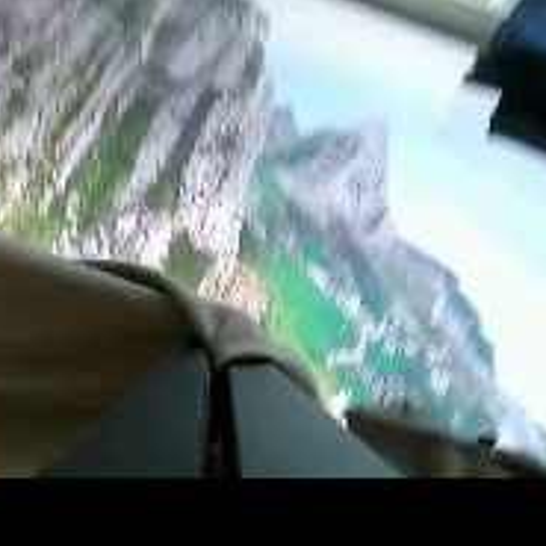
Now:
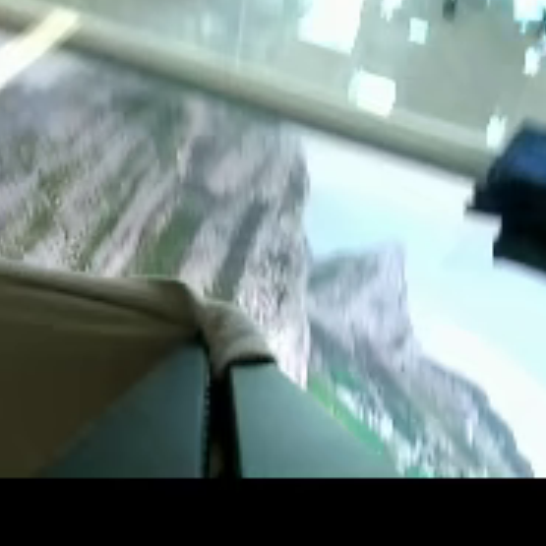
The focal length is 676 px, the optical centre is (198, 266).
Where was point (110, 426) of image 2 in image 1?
on the gripper
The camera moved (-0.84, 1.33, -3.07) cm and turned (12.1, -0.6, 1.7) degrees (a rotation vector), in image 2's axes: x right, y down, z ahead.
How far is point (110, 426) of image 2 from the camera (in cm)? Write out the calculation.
In image 1: it moves with the camera, so can't triangulate
Estimated depth ≈ 11.2 cm
